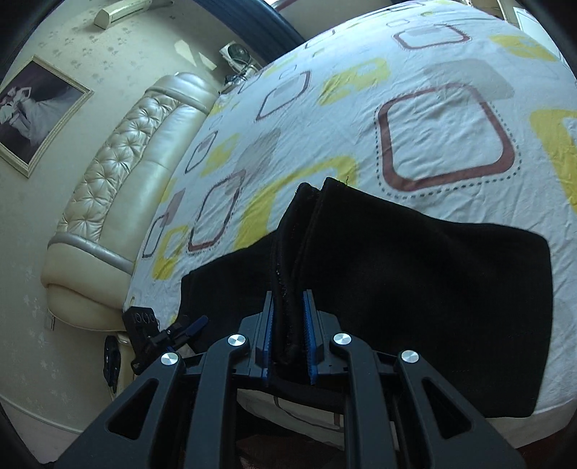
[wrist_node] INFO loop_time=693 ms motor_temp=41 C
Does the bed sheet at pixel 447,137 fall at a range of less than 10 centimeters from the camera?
no
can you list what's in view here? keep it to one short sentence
there's a bed with a patterned sheet, a dark cloth, a tufted headboard, a framed picture on the wall and black gripper arms.
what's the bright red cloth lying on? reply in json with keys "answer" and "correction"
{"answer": "a bed with a patterned sheet", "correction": "the cloth is black, not bright red"}
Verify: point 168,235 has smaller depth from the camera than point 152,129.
yes
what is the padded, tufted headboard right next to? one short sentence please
the headboard is next to the end of the bed.
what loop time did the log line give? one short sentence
the loop time in the log is 693 ms.
